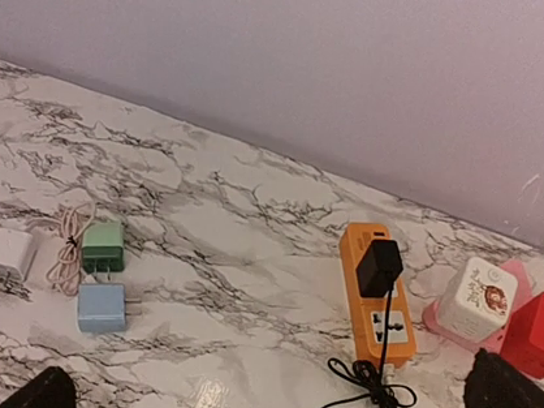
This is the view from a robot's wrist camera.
One statement says the white charger at <13, 249> is right of the image centre; another says it is left. Which should be accepted, the second or the first?
Answer:
the second
Splitting the image down the middle and listing items per half, on which half's list, right or left, does the green charger at <103, 243> not appear?
Answer:
right
Should a gripper that must stay clear of the black plug at <380, 266> avoid moving left from the green charger at <103, 243>, as seen by the camera?
Answer:
no
Slicing the image top to bottom at a point between the white charger at <13, 249> and the orange power strip at <366, 309>, would the white charger at <13, 249> be in the right or left half?
Answer:
left
